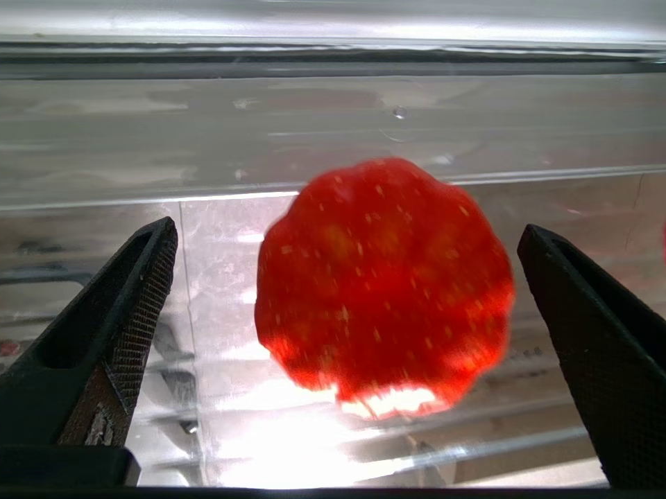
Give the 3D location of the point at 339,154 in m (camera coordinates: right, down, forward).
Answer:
(0.003, -0.050, 0.239)

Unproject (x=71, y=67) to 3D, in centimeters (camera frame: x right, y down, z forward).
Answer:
(-11.8, -8.2, 19.8)

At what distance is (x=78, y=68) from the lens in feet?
0.651

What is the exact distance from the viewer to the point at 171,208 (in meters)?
0.218

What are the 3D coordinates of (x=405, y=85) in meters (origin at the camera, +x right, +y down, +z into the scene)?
(0.037, -0.085, 0.237)

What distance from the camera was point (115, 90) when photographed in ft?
0.666

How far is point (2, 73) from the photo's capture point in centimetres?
19.4

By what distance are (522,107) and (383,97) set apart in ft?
0.242

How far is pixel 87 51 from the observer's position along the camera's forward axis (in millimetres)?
196

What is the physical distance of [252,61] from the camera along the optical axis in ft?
0.709

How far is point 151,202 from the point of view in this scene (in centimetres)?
21.9

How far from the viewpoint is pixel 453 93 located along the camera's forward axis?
239 mm

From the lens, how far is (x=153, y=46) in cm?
20.1
